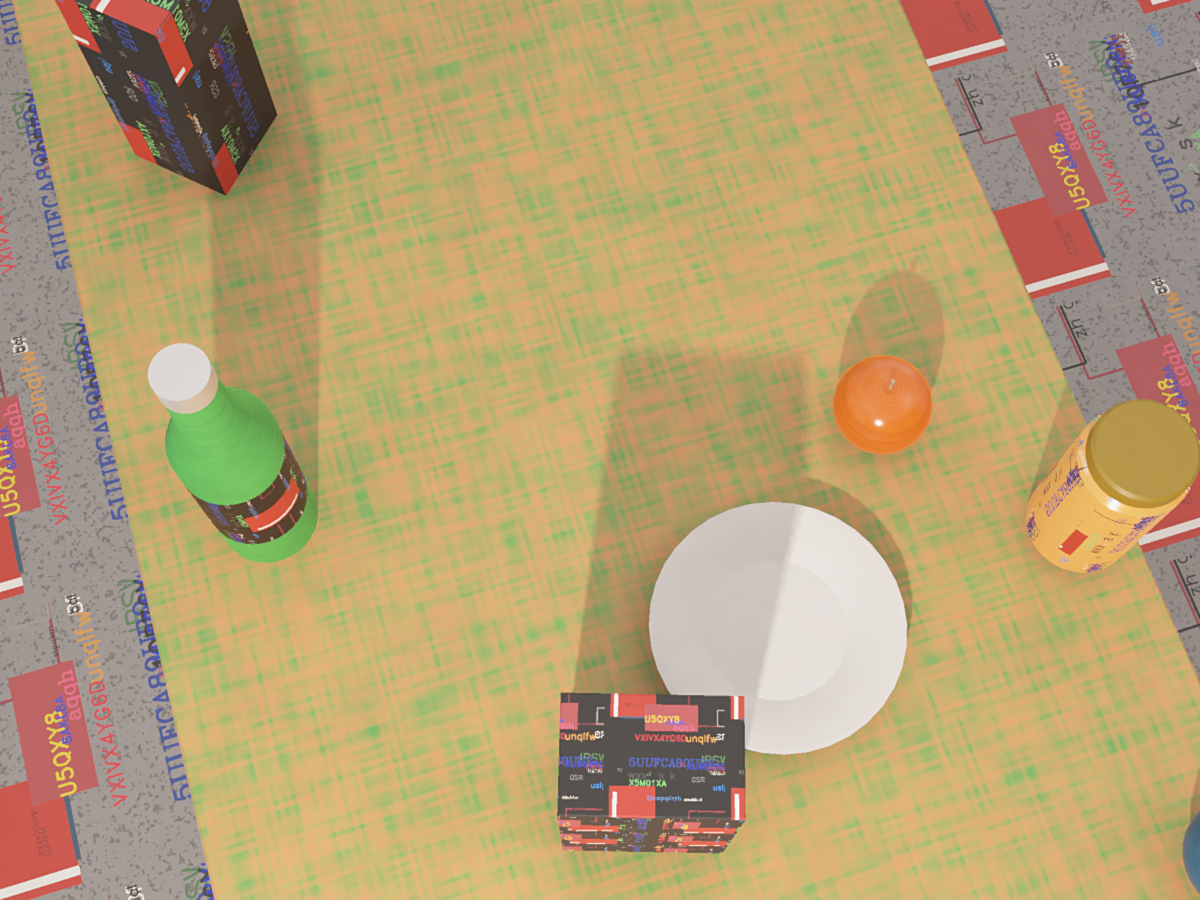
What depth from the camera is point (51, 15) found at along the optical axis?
112.5 cm

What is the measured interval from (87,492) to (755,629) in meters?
1.082

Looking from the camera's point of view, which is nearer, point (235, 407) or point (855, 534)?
point (235, 407)

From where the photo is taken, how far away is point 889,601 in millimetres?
972

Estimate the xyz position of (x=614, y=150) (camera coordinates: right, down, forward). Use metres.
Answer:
(0.010, -0.200, 1.091)

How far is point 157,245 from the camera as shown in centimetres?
106.6

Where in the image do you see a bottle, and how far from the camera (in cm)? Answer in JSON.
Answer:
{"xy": [232, 458], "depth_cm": 84.8}

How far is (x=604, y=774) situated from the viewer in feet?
2.610

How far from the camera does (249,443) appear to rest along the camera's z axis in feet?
2.793

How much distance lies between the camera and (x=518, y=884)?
0.930 metres

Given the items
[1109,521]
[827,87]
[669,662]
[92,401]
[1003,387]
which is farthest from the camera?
[92,401]

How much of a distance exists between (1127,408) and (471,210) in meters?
0.439

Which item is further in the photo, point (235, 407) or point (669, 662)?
point (669, 662)

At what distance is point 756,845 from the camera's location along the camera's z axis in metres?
0.938

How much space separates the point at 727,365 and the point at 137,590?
0.975m

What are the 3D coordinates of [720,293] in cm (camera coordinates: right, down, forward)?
(7.8, -10.1, 105.6)

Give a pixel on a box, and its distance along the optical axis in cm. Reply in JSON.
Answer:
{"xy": [650, 772], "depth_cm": 79.6}

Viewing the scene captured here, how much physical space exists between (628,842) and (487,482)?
24.4cm

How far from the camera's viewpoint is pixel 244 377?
1.035 meters
